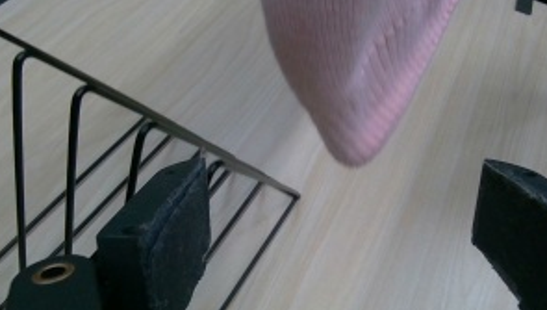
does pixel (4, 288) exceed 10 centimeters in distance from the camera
yes
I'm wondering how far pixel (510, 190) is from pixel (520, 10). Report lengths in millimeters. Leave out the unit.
540
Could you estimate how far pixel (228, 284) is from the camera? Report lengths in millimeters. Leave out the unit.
304
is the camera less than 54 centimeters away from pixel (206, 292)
yes
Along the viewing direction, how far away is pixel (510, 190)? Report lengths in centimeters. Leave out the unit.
8.1
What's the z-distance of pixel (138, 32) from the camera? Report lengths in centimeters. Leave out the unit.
44.7
